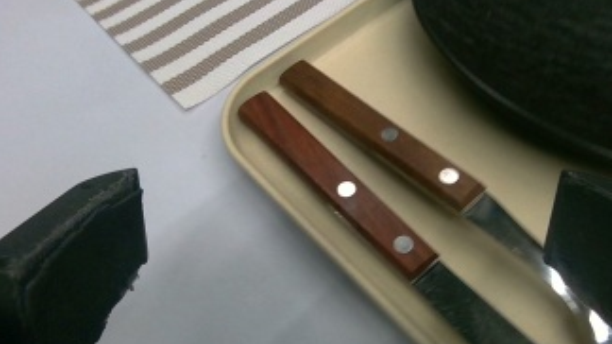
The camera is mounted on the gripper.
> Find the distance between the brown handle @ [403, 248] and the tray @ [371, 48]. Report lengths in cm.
10.7 cm
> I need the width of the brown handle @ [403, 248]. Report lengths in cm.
1.4 cm
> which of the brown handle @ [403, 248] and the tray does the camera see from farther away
the tray
